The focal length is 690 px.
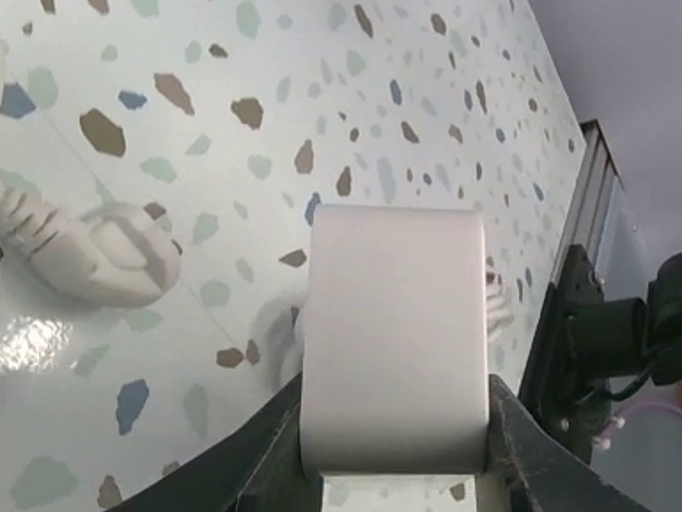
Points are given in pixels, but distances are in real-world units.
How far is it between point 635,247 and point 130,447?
69.1 centimetres

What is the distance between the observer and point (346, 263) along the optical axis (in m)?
0.119

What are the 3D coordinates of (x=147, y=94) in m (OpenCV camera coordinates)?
(-0.073, -0.062, 0.281)

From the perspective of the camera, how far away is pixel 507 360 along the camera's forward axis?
0.483 m

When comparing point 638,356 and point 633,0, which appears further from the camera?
point 633,0

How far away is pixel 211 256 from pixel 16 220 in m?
0.090

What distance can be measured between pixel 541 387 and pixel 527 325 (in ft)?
0.168

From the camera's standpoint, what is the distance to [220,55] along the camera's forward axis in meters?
0.315

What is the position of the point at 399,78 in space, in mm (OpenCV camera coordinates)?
(37, -111, 433)

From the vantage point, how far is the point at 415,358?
11.1cm

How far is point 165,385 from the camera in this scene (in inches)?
10.29

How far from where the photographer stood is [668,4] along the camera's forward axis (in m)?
0.631

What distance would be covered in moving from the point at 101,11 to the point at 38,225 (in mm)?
100

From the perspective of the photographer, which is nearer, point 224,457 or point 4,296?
point 224,457

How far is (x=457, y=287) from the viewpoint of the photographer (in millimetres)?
116

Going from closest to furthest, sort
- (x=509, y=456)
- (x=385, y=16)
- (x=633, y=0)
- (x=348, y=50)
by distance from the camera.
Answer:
(x=509, y=456), (x=348, y=50), (x=385, y=16), (x=633, y=0)

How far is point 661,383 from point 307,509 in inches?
17.76

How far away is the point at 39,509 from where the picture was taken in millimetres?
220

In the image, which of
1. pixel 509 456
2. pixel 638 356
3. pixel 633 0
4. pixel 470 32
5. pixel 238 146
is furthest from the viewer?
pixel 633 0

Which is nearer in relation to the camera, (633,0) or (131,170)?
(131,170)

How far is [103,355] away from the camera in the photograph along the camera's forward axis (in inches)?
9.65

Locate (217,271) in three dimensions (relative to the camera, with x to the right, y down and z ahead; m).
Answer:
(-0.049, 0.007, 0.290)

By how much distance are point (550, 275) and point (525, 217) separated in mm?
60
